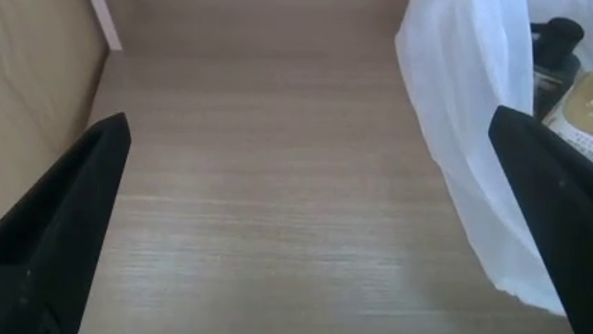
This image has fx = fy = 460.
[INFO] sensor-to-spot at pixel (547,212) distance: 4.3 inches.
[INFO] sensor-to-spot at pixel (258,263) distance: 16.8 inches.
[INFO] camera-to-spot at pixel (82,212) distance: 3.8 inches.
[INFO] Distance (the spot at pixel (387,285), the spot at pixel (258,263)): 4.5 inches.
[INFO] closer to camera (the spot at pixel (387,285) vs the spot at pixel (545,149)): The spot at pixel (545,149).
